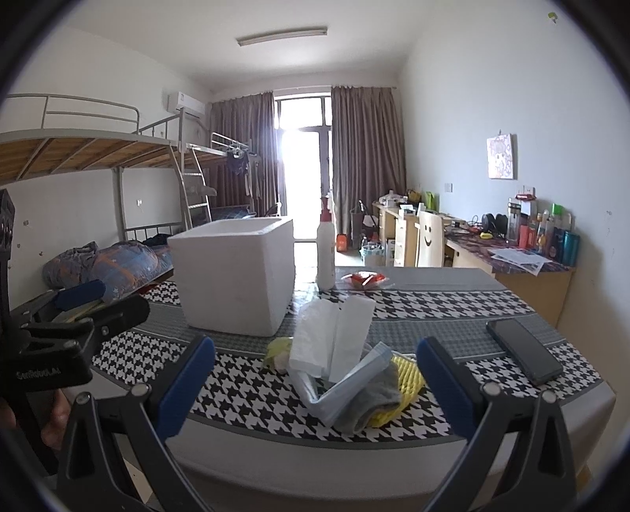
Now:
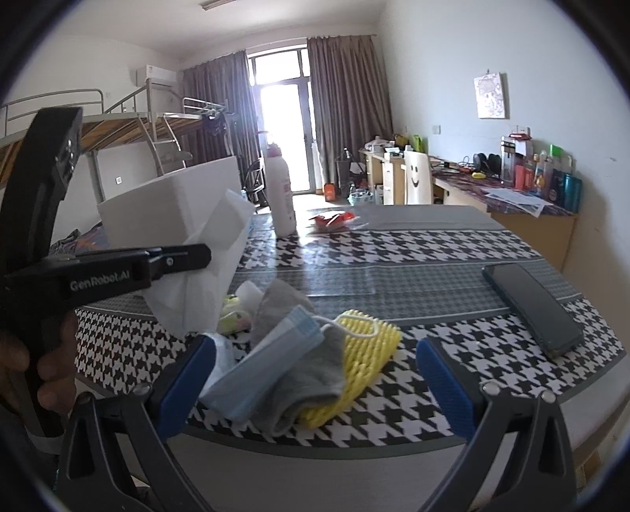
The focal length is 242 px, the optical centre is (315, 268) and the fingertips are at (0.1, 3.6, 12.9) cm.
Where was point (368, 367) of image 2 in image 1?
[412, 388]
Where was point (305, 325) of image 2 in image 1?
[386, 354]
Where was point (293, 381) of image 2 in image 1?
[367, 395]
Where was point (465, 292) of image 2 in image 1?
[473, 341]
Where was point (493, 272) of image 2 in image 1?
[495, 326]
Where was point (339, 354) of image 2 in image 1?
[395, 379]
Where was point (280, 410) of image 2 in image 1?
[358, 416]
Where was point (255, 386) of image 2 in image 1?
[343, 399]
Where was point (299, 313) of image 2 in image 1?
[382, 346]
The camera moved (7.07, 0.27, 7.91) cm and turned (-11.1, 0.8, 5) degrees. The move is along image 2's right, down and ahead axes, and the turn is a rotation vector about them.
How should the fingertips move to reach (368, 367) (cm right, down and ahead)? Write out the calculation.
In image 1: (412, 388)
Lens distortion: too large to triangulate
Depth by eye ≈ 16.5 cm
Right of the camera ≈ 3.9 cm
Down from the camera ≈ 7.3 cm
From the fingertips = (right, down, depth) - fingertips = (3.9, 7.3, 16.5) - (0.1, 3.6, 12.9) = (3.8, 3.7, 3.6) cm
Between the fingers? no
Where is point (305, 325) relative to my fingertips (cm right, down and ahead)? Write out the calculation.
In image 1: (386, 354)
Lens distortion: too large to triangulate
Depth by eye ≈ 13.6 cm
Right of the camera = (x - centre x) * depth / focal length = (305 - 315) * 13.6 / 242 = -0.6 cm
Down from the camera = (y - centre y) * depth / focal length = (325 - 268) * 13.6 / 242 = 3.2 cm
From the fingertips = (right, down, depth) - fingertips = (-0.6, 3.2, 13.6) - (0.1, 3.6, 12.9) = (-0.7, -0.4, 0.7) cm
Between the fingers? maybe
